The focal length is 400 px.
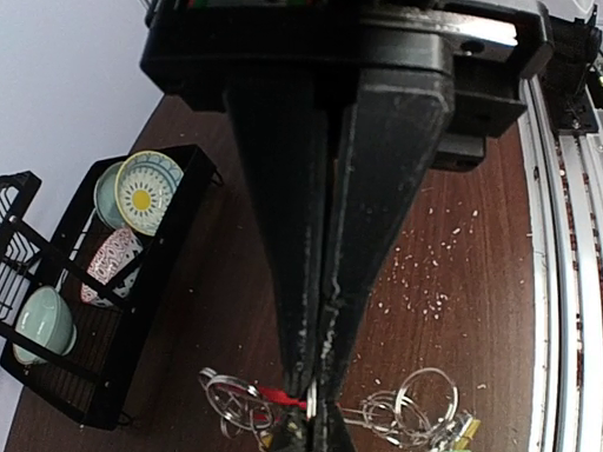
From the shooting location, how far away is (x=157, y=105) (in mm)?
815

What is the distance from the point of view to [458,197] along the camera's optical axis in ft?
1.463

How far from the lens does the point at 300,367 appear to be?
88 mm

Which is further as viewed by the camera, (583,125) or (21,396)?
(21,396)

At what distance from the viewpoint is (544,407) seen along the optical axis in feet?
0.966

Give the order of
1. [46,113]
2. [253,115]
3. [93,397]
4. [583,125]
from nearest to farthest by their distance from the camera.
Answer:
[253,115] < [93,397] < [583,125] < [46,113]

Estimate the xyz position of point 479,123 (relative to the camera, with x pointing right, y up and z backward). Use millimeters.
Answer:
(52, 30, -104)

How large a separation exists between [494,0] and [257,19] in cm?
5.4

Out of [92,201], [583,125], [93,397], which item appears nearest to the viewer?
[93,397]

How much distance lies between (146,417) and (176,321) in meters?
0.129

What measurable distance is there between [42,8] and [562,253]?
86.3 cm

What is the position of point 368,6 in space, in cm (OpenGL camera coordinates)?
(1.4, 4.6, -7.4)

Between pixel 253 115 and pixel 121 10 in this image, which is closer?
pixel 253 115

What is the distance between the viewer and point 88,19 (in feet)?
2.030

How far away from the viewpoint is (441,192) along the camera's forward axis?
1.503 ft

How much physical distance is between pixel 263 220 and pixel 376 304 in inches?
13.83

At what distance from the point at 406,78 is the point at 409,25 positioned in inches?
0.55

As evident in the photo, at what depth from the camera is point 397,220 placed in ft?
0.256

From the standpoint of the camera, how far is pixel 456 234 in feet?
1.384

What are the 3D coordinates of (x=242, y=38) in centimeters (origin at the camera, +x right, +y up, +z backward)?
(-1.3, 3.9, -7.6)

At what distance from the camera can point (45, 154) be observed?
580 millimetres

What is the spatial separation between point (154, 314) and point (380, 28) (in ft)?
1.645
